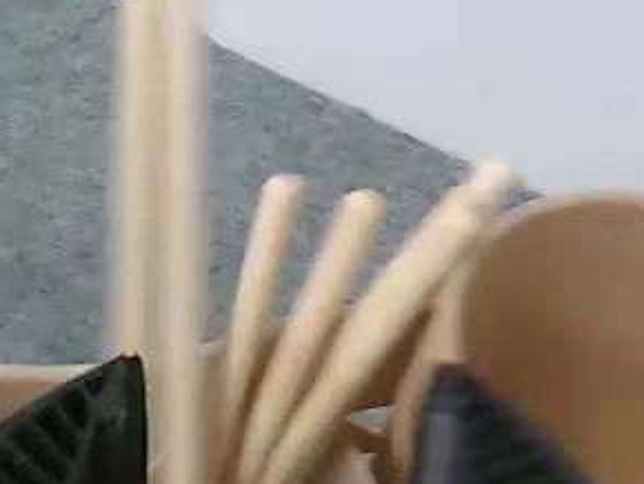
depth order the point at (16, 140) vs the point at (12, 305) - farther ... the point at (16, 140)
